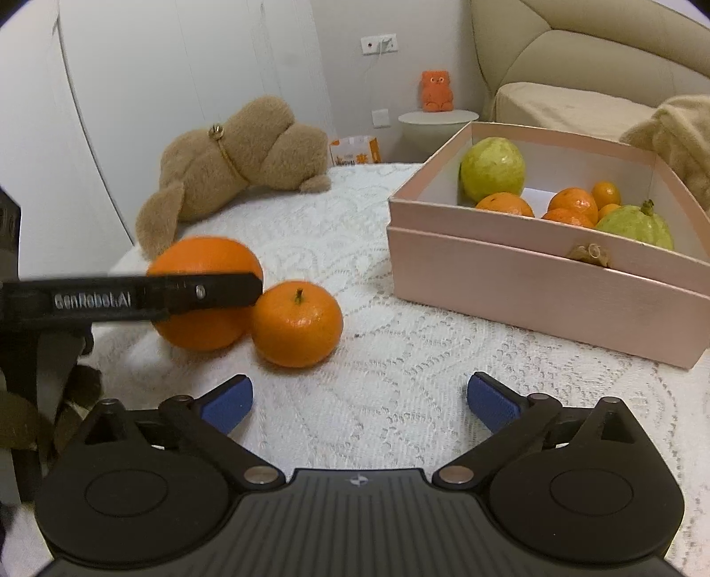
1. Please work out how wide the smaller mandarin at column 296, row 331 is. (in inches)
About 2.0 in.
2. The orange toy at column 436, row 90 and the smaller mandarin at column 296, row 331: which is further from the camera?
The orange toy is farther.
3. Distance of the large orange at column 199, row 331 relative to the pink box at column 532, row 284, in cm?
It's about 18.6 cm.
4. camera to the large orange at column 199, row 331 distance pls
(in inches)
Roughly 6.9 in from the viewpoint.
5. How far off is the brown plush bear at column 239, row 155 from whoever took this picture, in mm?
I'd estimate 339 mm.
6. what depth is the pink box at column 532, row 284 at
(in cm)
Maybe 16.2 cm.
